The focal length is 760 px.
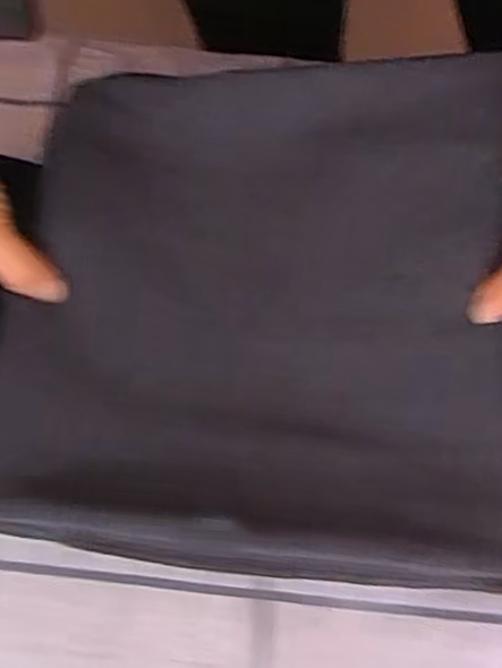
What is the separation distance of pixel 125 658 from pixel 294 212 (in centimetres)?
25.9

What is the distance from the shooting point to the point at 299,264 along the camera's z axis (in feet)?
1.426

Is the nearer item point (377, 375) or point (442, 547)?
point (442, 547)

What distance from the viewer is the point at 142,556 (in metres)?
0.371

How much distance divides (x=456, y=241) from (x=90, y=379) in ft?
0.698

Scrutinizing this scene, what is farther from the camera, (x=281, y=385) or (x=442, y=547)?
(x=281, y=385)

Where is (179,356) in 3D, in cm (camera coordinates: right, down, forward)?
(-3.8, 1.2, 41.2)

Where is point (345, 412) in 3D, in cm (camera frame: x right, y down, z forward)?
(5.0, 4.2, 40.1)

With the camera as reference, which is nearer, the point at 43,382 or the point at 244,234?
the point at 43,382

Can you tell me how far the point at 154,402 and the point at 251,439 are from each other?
2.12 inches

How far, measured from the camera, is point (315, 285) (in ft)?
1.411

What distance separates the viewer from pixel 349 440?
1.296 ft

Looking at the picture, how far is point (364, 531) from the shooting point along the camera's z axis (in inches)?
14.76

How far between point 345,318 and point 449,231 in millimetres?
77

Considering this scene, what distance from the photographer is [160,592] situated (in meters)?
0.404

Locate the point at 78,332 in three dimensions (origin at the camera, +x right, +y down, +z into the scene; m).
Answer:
(-0.089, -0.001, 0.400)

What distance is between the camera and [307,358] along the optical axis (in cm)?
41.6

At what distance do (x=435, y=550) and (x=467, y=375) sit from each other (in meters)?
0.092

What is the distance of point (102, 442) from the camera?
38.4 cm

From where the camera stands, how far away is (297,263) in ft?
1.429

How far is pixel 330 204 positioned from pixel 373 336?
3.35 inches
